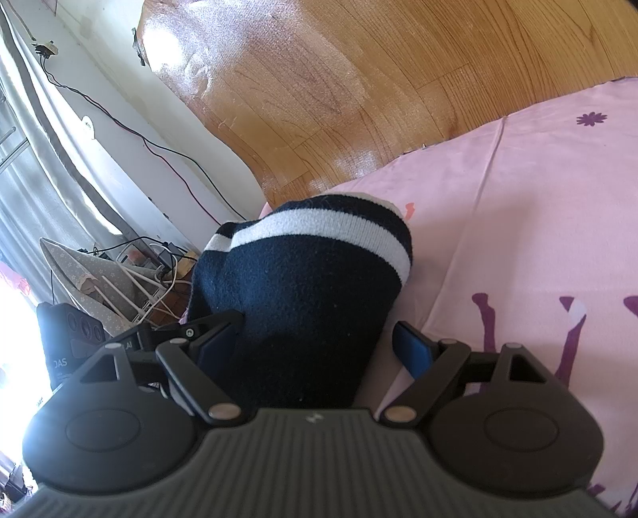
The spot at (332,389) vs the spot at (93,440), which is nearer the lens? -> The spot at (93,440)
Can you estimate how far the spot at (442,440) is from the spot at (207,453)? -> 4.4 centimetres
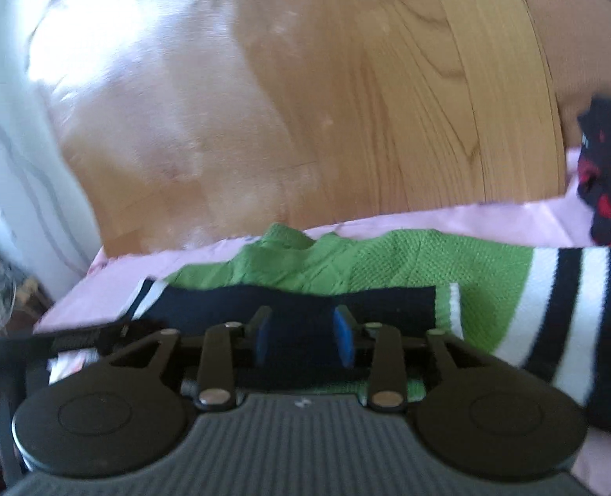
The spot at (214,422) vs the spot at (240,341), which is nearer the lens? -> The spot at (214,422)
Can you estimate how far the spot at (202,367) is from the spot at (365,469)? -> 4.9 centimetres
